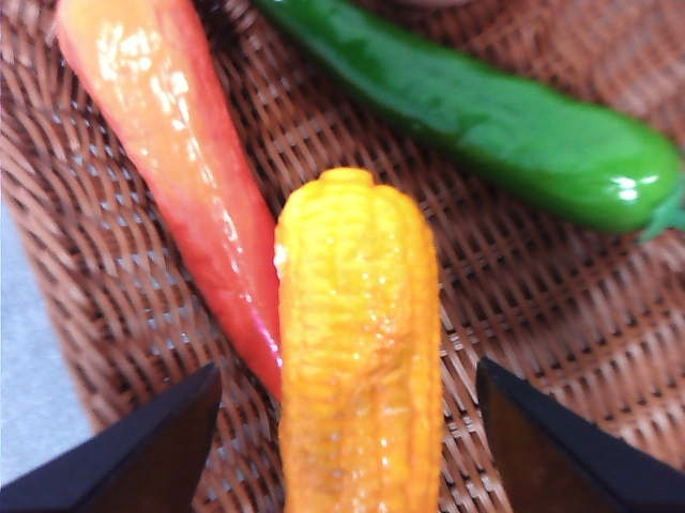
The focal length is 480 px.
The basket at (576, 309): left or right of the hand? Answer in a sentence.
Measured against the claw, the basket at (576, 309) lies right.
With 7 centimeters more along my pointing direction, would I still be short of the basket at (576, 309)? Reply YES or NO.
NO.
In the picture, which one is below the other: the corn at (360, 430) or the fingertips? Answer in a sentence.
The corn at (360, 430) appears below the fingertips in the picture.
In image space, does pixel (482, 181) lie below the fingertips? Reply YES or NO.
NO.
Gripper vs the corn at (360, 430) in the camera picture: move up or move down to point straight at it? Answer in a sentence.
In the camera picture, the jaws need to travel toward the corn at (360, 430) by going down.
